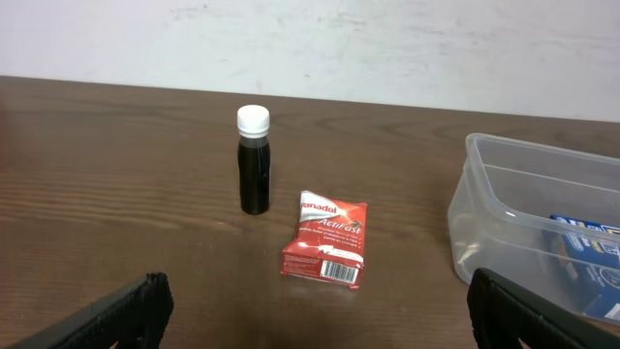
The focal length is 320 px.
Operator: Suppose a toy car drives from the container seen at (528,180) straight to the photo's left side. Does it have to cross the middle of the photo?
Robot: Yes
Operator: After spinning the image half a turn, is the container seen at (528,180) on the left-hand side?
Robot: Yes
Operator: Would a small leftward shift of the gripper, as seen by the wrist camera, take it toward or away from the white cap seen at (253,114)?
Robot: Toward
